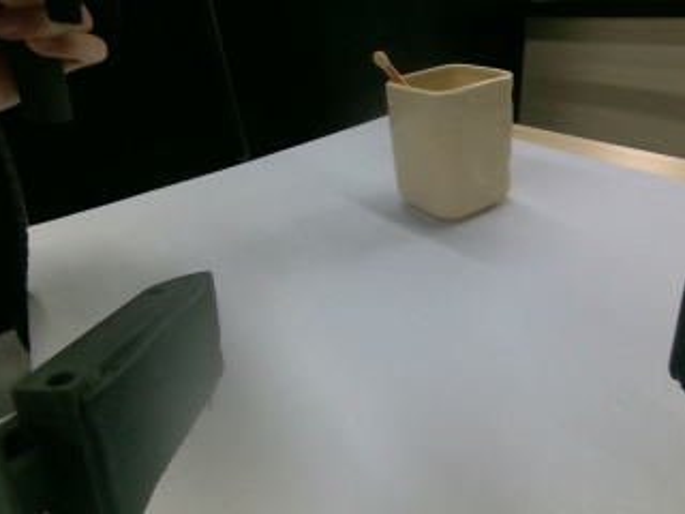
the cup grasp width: 3.9 inches.
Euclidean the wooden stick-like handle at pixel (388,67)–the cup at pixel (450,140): 3.4 inches.
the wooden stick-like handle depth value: 14.8 inches.
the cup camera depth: 13.8 inches.
